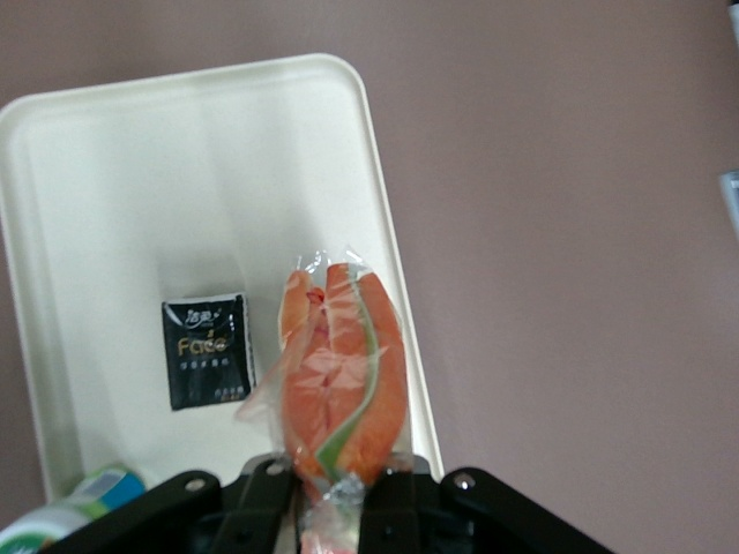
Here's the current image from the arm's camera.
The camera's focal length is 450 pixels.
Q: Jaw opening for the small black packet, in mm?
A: 53
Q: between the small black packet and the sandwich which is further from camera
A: small black packet
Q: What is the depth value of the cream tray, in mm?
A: 326
